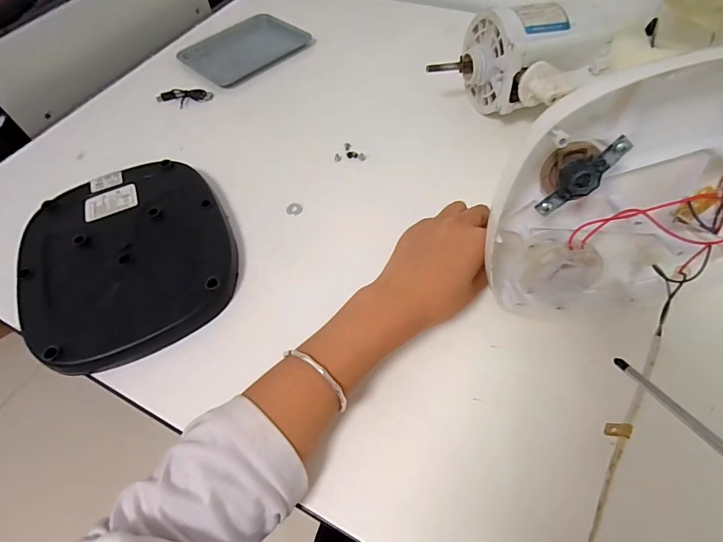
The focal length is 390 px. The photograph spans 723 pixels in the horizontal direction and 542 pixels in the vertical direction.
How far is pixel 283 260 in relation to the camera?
1.223 feet

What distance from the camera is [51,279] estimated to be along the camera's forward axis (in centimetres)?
34.1

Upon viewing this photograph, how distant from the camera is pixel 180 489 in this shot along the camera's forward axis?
21.2 cm

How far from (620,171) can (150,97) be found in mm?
549

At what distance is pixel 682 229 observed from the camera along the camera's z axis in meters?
0.270

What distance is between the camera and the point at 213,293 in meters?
0.337

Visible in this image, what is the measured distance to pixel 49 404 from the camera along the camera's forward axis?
46.06 inches

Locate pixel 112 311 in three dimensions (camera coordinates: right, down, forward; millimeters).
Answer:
(-208, 34, 325)

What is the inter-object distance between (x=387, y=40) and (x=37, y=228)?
497mm

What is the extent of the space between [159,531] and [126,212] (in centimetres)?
29.7

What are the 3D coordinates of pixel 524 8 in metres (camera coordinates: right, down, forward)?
(0.170, -0.273, 0.403)

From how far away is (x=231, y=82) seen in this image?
0.536 metres

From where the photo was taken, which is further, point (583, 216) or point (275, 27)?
point (275, 27)

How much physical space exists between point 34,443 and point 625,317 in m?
1.531

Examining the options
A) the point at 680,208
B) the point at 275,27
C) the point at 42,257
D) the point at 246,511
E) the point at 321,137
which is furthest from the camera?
the point at 275,27

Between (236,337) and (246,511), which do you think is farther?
(236,337)

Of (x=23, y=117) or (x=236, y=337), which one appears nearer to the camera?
(x=236, y=337)

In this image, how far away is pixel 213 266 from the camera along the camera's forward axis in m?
0.347

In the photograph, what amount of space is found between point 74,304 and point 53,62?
0.427 metres

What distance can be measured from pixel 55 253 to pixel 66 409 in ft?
3.809

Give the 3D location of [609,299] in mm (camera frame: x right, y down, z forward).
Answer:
(203, 23, 313)

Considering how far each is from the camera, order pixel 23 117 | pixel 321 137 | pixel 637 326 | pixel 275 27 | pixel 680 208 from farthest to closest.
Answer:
pixel 275 27 → pixel 23 117 → pixel 321 137 → pixel 637 326 → pixel 680 208

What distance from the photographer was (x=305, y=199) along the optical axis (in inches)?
16.13
